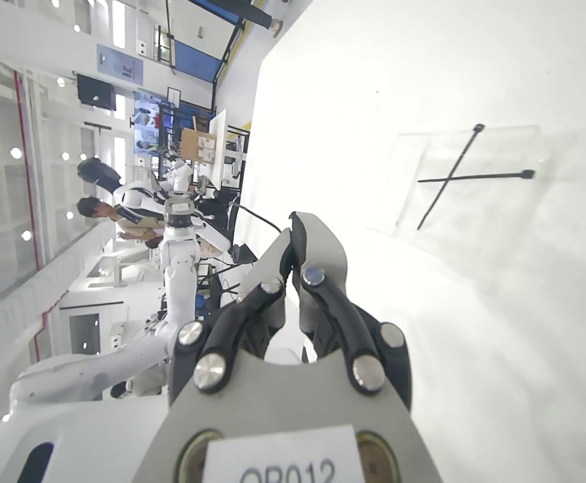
Which is closest to the camera between the spot at (426, 185) and the spot at (78, 249)? Reply in plain English.
The nearer to the camera, of the spot at (426, 185) and the spot at (78, 249), is the spot at (426, 185).
Could you check which is nearer to the camera, the spot at (243, 156) or the spot at (418, 280)? Reply in plain English.
Of the spot at (418, 280) and the spot at (243, 156), the one nearer the lens is the spot at (418, 280).
As seen in the photo, which lies farther from the camera: the spot at (312, 24) or the spot at (148, 351)? Reply in plain English.
As for the spot at (312, 24) and the spot at (148, 351), the farther away is the spot at (148, 351).
Depth to the spot at (156, 14), please. In cm, please. Reply in plain English.
Looking through the camera, the spot at (156, 14) is about 385.1 centimeters away.
How far is the spot at (418, 280) located from the spot at (78, 249), in cm? Reply in plain English.
The 3D distance between the spot at (418, 280) and the spot at (78, 249) comes to 671.6 centimeters.
Between the spot at (312, 24) and the spot at (243, 156), what's the distance, in cm? Reply in plain English.
The distance separating the spot at (312, 24) and the spot at (243, 156) is roughly 135.8 centimeters.
